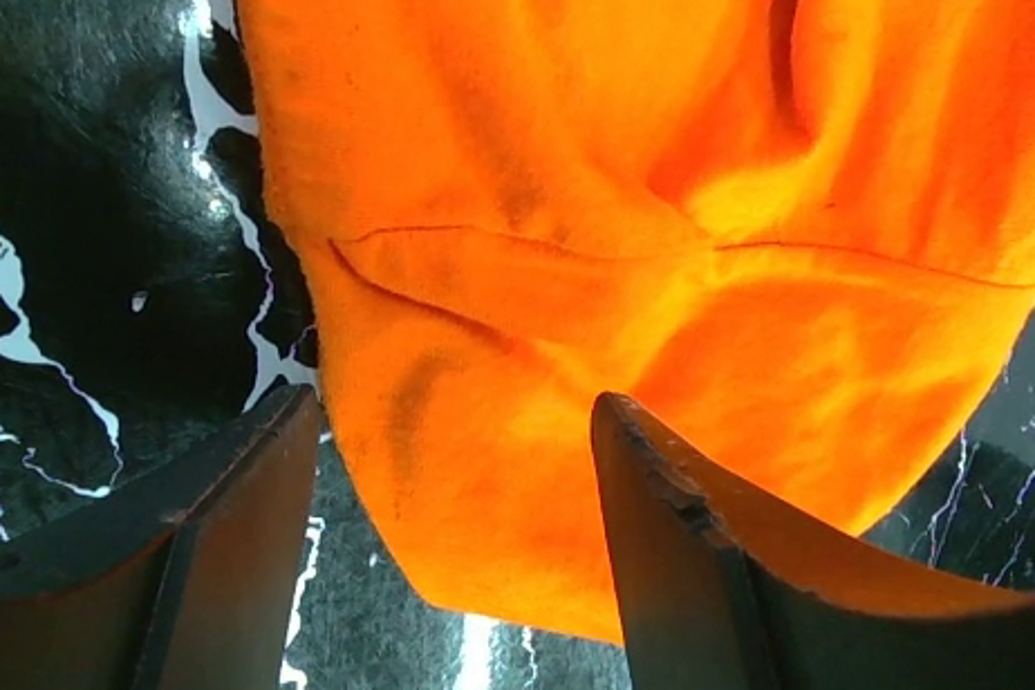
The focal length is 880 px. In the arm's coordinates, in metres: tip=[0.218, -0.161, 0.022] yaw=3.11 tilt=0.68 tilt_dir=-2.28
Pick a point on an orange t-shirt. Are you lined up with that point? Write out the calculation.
Orange t-shirt: pixel (686, 92)
Going straight down, the gripper lands at: (440, 402)
Error right in the picture: about 0.051 m
Error up in the picture: about 0.051 m
Picture right, in the arm's axes = (cos(yaw), sin(yaw)) = (cos(3.11), sin(3.11)) = (-1.000, 0.032)
Picture up, in the arm's axes = (-sin(yaw), cos(yaw)) = (-0.032, -1.000)
Move = error right * picture right + error up * picture up = 0.051 * (-1.000, 0.032) + 0.051 * (-0.032, -1.000) = (-0.053, -0.049) m
Target = tip + move = (0.218, -0.161) + (-0.053, -0.049) = (0.165, -0.210) m
Length of the move = sqrt((-0.053)^2 + (-0.049)^2) = 0.072 m
Lined up (within 0.02 m)? 0.072 >= 0.02, so no
